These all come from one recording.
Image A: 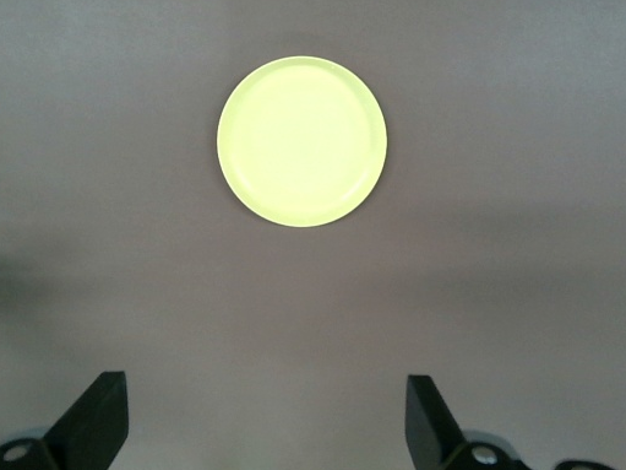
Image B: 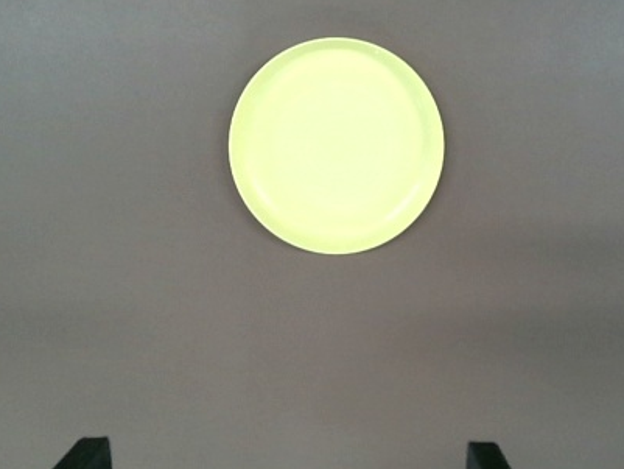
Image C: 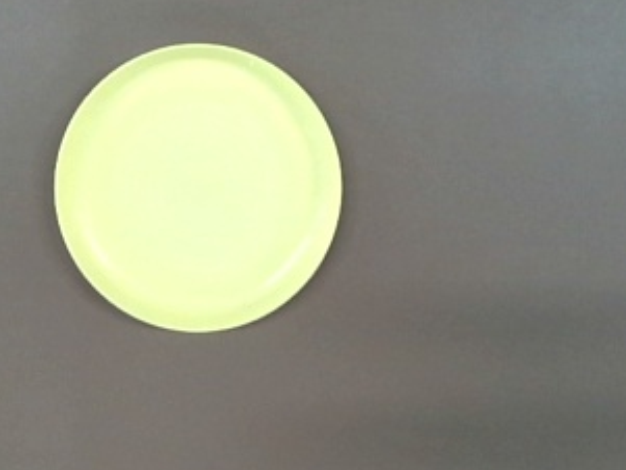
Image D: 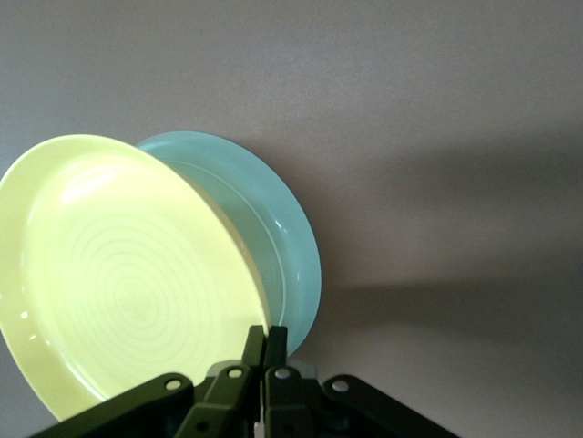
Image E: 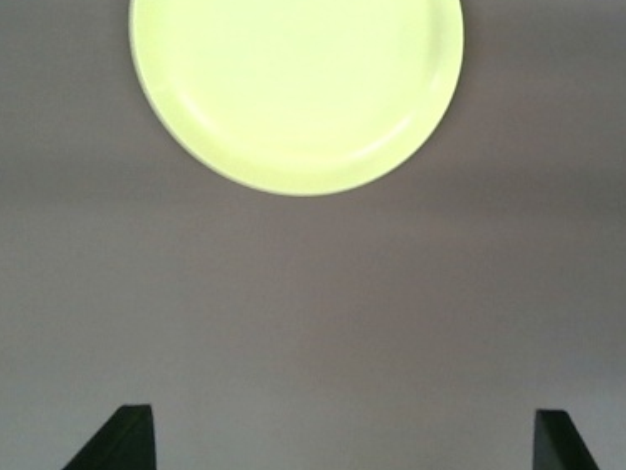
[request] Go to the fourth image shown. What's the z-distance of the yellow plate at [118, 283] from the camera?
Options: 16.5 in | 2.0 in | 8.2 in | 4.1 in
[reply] 8.2 in
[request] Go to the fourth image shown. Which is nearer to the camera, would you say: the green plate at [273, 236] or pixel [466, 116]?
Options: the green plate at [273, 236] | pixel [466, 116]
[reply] pixel [466, 116]
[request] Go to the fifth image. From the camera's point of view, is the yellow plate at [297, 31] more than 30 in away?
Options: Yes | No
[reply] No
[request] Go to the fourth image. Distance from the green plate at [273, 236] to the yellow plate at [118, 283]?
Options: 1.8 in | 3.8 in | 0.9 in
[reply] 3.8 in
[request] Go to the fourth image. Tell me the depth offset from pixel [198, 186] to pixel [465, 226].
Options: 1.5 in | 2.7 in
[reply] 1.5 in
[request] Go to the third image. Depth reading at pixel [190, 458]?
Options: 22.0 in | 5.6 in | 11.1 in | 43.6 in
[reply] 22.0 in
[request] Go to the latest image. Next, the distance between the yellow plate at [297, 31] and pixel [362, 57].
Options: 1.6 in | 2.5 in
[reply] 1.6 in
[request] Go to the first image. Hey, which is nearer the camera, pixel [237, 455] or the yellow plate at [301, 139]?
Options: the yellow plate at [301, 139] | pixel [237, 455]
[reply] the yellow plate at [301, 139]
